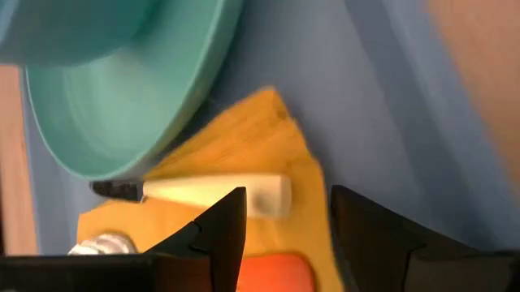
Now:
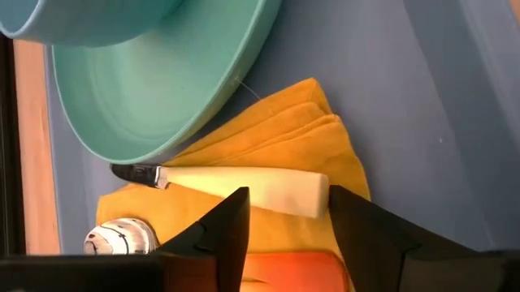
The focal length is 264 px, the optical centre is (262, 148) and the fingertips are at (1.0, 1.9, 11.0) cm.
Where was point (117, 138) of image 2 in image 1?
[93, 154]
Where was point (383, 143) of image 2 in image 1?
[338, 145]
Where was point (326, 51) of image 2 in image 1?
[282, 59]
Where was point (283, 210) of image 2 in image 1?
[253, 214]
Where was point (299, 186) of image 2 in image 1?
[265, 190]
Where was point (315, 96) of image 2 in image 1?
[274, 102]
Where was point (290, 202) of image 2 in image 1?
[258, 206]
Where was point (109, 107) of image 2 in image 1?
[85, 125]
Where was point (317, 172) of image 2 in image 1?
[280, 175]
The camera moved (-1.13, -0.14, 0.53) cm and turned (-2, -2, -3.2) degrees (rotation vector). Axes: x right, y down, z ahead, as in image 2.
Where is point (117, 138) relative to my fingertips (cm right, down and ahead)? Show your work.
Same point in image 1: (93, 154)
Lens distortion: small
Corrected for the turn = (93, 154) rotated by (2, 2, 3.2) degrees = (106, 136)
Shift in x = 106 - 117 = -11 px
Pixels from centre = 106 - 262 = -156 px
Depth = (focal length * move right - pixels from centre * move ahead) / shift = (264 * (-1.13) - (-156) * 0.53) / (-11) = (-298.32 - (-82.68)) / (-11) = -215.64 / (-11) = 19.6 cm
Right of the camera = (x - centre x) * depth / focal length = (117 - 262) * 19.6 / 264 = -10.8 cm
Down from the camera = (y - centre y) * depth / focal length = (138 - 148) * 19.6 / 264 = -0.7 cm
From the fingertips = (right, down, depth) - fingertips = (-10.8, -0.7, 19.6) - (1.0, 1.9, 11.0) = (-11.8, -2.6, 8.6) cm
Would the fingertips close on that exact spot? no
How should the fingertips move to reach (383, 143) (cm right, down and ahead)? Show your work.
Same point in image 1: (338, 145)
Lens distortion: small
Corrected for the turn = (338, 145) rotated by (2, 2, 3.2) degrees = (348, 140)
Shift in x = 348 - 383 = -35 px
Pixels from centre = 348 - 262 = 86 px
Depth = (focal length * move right - pixels from centre * move ahead) / shift = (264 * (-1.13) - 86 * 0.53) / (-35) = (-298.32 - 45.58) / (-35) = -343.9 / (-35) = 9.8 cm
Right of the camera = (x - centre x) * depth / focal length = (383 - 262) * 9.8 / 264 = 4.5 cm
Down from the camera = (y - centre y) * depth / focal length = (143 - 148) * 9.8 / 264 = -0.2 cm
From the fingertips = (right, down, depth) - fingertips = (4.5, -0.2, 9.8) - (1.0, 1.9, 11.0) = (3.5, -2.1, -1.2) cm
Would the fingertips close on that exact spot? no
